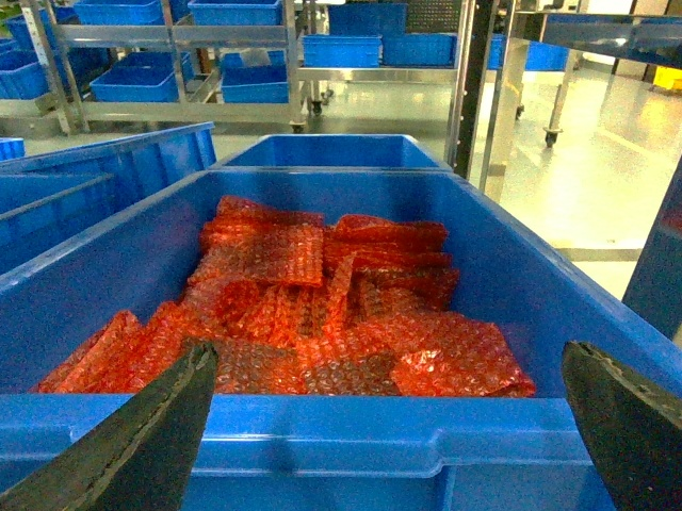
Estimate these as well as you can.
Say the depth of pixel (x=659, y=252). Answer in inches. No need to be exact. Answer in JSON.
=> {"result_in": 11}
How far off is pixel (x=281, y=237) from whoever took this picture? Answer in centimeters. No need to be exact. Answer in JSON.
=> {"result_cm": 50}
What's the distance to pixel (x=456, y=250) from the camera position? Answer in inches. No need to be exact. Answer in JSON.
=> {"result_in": 20}
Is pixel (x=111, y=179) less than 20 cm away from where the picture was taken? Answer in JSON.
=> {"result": false}
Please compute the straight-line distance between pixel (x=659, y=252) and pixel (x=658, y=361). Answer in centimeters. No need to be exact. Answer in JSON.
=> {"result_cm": 14}
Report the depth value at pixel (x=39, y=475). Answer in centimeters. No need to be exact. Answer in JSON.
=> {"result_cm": 6}
